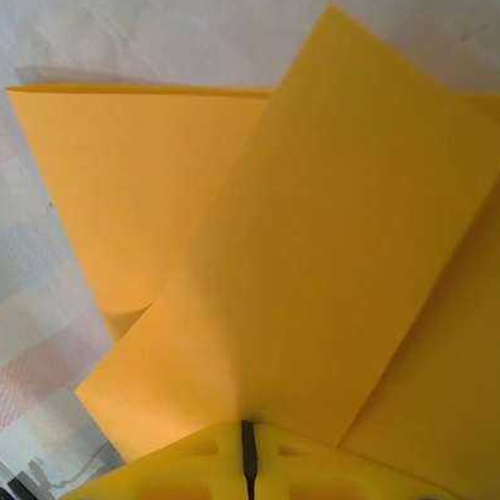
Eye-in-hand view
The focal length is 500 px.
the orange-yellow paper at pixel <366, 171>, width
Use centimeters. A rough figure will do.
3
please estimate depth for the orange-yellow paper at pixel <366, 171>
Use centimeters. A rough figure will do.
5
